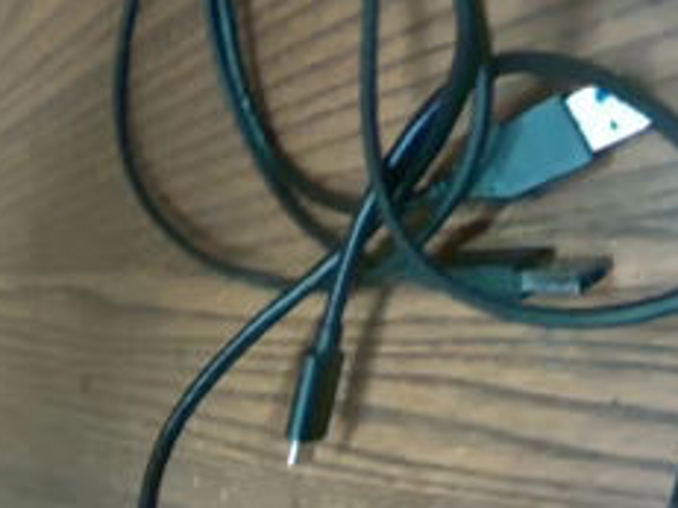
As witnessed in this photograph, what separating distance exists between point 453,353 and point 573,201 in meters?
0.046

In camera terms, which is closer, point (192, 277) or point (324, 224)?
point (324, 224)

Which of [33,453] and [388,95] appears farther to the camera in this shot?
[33,453]

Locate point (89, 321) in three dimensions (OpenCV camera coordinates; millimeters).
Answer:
(-88, 24, 332)

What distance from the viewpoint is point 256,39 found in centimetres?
27.6

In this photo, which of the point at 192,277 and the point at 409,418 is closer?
the point at 409,418

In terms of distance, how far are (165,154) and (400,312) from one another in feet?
0.351

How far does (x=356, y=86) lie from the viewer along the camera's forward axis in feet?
0.818

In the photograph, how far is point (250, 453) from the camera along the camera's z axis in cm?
27.4

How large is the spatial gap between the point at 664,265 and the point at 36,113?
0.255 meters

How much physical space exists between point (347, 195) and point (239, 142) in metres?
0.047

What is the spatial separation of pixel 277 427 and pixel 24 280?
148mm

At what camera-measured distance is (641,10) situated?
198 millimetres

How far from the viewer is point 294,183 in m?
0.263

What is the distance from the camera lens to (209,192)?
0.289 m

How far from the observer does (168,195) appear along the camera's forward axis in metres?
0.303

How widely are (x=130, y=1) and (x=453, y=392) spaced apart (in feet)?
0.580

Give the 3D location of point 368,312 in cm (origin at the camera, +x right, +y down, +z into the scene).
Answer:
(0.6, 1.4, 24.6)

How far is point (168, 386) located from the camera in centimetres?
30.1

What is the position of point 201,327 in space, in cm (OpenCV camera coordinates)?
(-4.2, 2.2, 29.1)

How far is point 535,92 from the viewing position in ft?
0.700

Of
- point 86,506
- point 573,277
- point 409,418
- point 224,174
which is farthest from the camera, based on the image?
point 86,506

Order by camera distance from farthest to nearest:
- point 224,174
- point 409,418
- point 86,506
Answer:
point 86,506 → point 224,174 → point 409,418
